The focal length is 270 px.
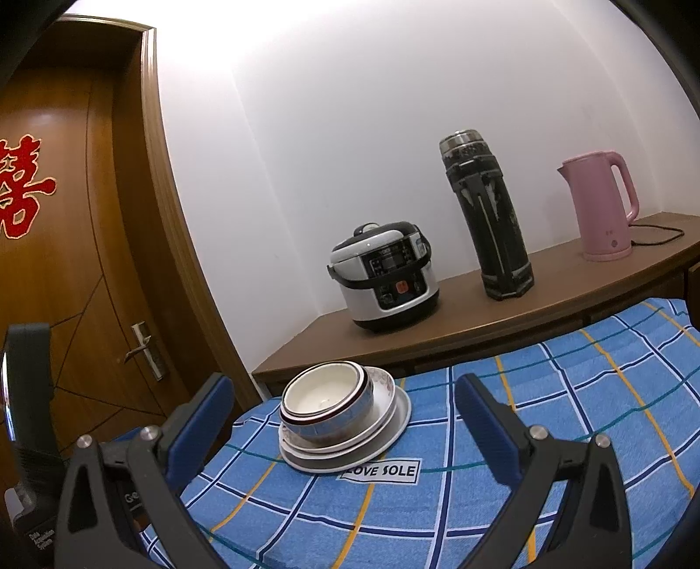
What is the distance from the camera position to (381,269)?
506 millimetres

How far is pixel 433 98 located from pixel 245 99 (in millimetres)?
730

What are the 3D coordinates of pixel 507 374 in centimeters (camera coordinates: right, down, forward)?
(23.2, 10.4, 31.3)

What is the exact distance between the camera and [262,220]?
2.629ft

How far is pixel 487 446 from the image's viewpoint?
0.075 meters

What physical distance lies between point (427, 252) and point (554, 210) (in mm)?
500

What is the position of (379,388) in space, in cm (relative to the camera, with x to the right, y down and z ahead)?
(5.3, 12.4, 36.2)

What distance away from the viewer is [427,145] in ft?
2.211

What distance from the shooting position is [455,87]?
57.2cm

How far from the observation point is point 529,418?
0.224 meters

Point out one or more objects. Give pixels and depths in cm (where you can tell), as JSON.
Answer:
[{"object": "tall black flask", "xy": [486, 219], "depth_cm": 40.4}, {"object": "wooden sideboard", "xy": [569, 272], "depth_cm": 41.1}, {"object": "blue checked cloth", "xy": [541, 394], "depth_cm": 24.6}, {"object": "pink kettle", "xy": [604, 206]}, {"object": "wooden door", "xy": [66, 263]}, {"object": "rice cooker", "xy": [385, 280], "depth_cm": 50.5}]

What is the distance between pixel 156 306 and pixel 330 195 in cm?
61.9

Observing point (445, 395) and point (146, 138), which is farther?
point (146, 138)

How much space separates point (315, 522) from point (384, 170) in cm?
84.0

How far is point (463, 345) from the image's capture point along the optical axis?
412 millimetres

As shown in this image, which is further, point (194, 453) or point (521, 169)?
point (521, 169)

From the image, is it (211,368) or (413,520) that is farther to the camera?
(211,368)

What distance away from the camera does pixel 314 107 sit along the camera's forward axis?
2.454ft
